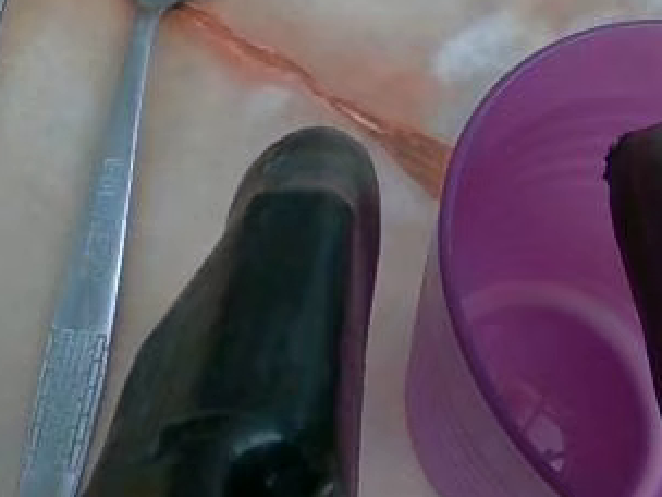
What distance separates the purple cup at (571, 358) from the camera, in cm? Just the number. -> 17
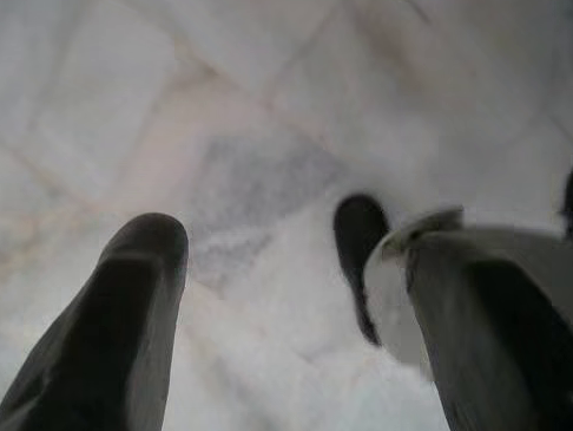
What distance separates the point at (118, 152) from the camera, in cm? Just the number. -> 64
